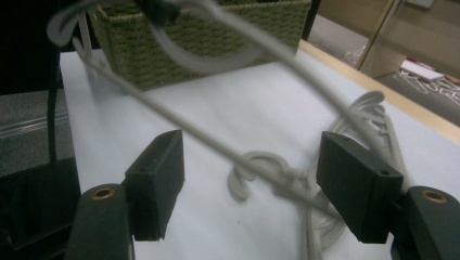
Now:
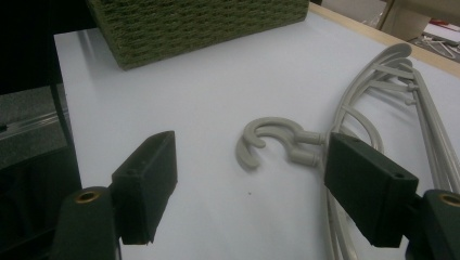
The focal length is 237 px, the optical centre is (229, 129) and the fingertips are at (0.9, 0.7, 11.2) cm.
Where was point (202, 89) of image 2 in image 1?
[198, 119]
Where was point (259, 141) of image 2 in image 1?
[250, 173]
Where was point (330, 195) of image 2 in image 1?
[310, 223]
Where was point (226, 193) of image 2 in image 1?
[218, 221]
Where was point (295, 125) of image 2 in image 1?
[282, 160]
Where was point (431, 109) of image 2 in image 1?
[397, 154]
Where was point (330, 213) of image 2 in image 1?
[308, 244]
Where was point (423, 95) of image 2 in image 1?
[392, 140]
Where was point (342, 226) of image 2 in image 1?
[318, 257]
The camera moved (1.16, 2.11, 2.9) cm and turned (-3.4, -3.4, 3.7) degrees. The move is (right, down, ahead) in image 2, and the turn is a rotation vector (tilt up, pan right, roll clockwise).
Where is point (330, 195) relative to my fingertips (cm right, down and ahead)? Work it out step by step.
In image 1: (310, 223)
Lens distortion: small
With the camera's turn undone = (310, 223) rotated by (3.4, 3.4, -3.7) degrees = (330, 203)
Disparity in y = 203 - 195 = 8 px, too small to triangulate
Estimated depth ≈ 20.1 cm
Right of the camera = (x - centre x) · depth / focal length = (330 - 229) · 20.1 / 237 = 8.6 cm
Down from the camera = (y - centre y) · depth / focal length = (195 - 129) · 20.1 / 237 = 5.6 cm
From the fingertips = (right, down, depth) - fingertips = (8.6, 5.6, 20.1) - (0.9, 0.7, 11.2) = (7.7, 4.9, 8.9) cm
Between the fingers? no
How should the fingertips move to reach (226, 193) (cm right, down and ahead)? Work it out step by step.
In image 1: (218, 221)
Lens distortion: small
With the camera's turn undone = (218, 221) rotated by (3.4, 3.4, -3.7) degrees = (238, 205)
Disparity in x = 238 - 226 = 12 px
Pixels from centre = 238 - 229 = 9 px
Depth = (focal length · move right - pixels from centre · move ahead) / disparity = (237 · 1.16 - 9 · 2.9) / 12 = (274.92 - 26.1) / 12 = 248.82 / 12 = 20.7 cm
Right of the camera = (x - centre x) · depth / focal length = (226 - 229) · 20.7 / 237 = -0.3 cm
Down from the camera = (y - centre y) · depth / focal length = (193 - 129) · 20.7 / 237 = 5.6 cm
From the fingertips = (right, down, depth) - fingertips = (-0.3, 5.6, 20.7) - (0.9, 0.7, 11.2) = (-1.2, 4.9, 9.5) cm
Between the fingers? no
